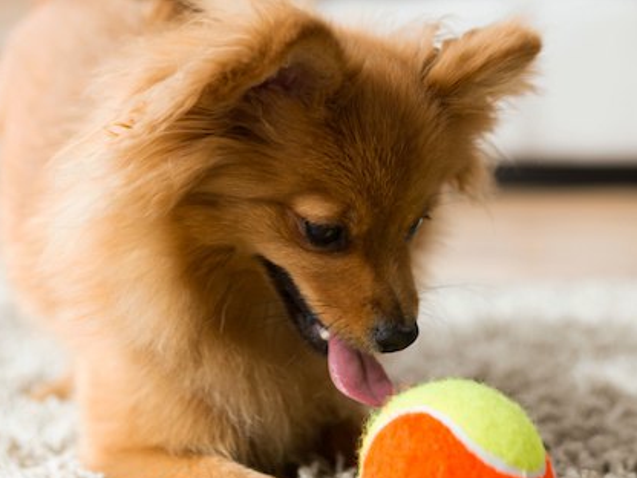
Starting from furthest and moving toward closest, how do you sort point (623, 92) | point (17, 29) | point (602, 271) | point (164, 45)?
point (623, 92) → point (602, 271) → point (17, 29) → point (164, 45)

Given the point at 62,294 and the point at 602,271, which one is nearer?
the point at 62,294

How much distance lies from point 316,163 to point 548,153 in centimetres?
313

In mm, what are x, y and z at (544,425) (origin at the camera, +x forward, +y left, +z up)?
(1481, -306, -251)

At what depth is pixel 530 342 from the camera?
77.5 inches

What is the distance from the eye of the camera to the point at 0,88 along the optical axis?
1954 mm

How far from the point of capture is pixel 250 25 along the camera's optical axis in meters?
1.08

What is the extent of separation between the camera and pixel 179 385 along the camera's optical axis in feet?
4.32

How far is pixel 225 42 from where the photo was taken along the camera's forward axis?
1072 millimetres

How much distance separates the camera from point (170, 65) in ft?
3.70

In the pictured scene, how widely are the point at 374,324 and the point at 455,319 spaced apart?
974 mm

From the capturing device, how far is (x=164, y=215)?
4.09 feet

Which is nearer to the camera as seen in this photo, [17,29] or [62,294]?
[62,294]

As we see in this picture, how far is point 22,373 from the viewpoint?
1810 mm

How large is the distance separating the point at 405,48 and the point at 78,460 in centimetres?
68

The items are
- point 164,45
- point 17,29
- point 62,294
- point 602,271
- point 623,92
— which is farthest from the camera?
point 623,92

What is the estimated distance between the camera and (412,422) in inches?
41.5

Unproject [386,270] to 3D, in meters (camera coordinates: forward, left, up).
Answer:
(1.22, -0.08, -0.04)

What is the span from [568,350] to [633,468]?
59 cm

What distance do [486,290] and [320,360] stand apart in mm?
1063

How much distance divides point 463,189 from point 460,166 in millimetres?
147

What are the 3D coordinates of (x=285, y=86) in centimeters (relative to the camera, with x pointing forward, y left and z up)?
(119, 4, 17)

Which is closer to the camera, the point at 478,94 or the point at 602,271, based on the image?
the point at 478,94
